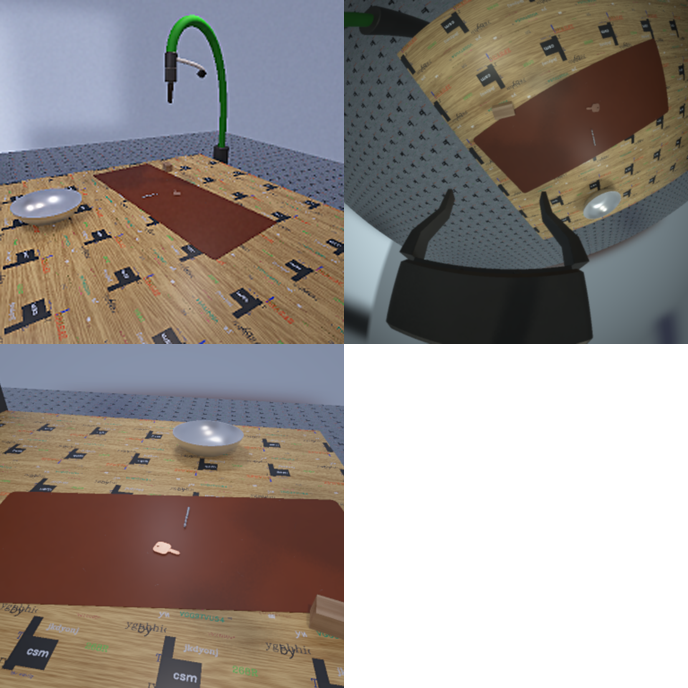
Question: Which is further into the scene, the spot at pixel [674, 174] or the block located at [503, 110]?
Answer: The spot at pixel [674, 174].

Question: Of the spot at pixel [390, 153] and the key located at [594, 107], which sits deeper in the scene?
Answer: The spot at pixel [390, 153].

Question: please estimate depth for the spot at pixel [423, 98]
(in mm) No need to be exact.
Answer: Roughly 1120 mm.

Question: Estimate the distance that separates the spot at pixel [390, 153] and the block located at [503, 110]. (in mm) No need to be exact.
Answer: Roughly 1806 mm.

Question: i need the depth for the bowl located at [601, 203]
(in mm) No need to be exact.
Answer: Roughly 646 mm.

